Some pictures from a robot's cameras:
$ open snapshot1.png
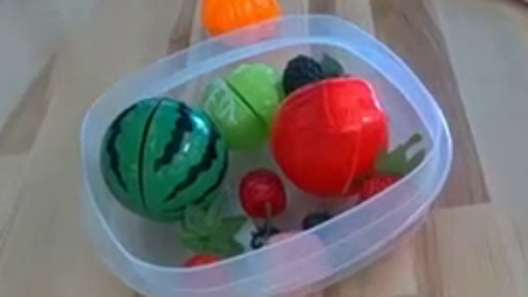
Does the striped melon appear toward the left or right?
left
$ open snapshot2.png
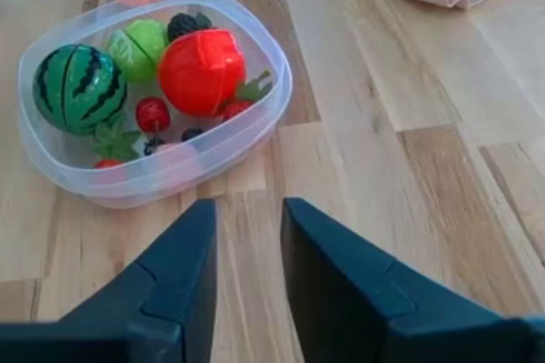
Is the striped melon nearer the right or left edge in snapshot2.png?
left
